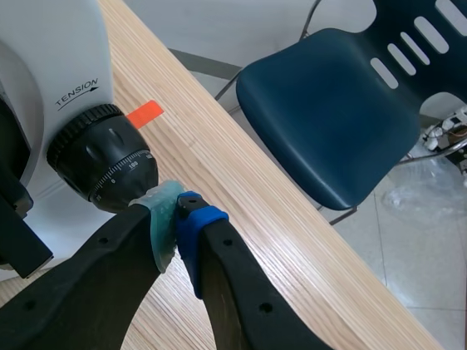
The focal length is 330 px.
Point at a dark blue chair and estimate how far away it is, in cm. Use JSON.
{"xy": [326, 106], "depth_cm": 84.4}
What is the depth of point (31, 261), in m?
0.125
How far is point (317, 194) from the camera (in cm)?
77.3
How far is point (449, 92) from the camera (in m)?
0.844
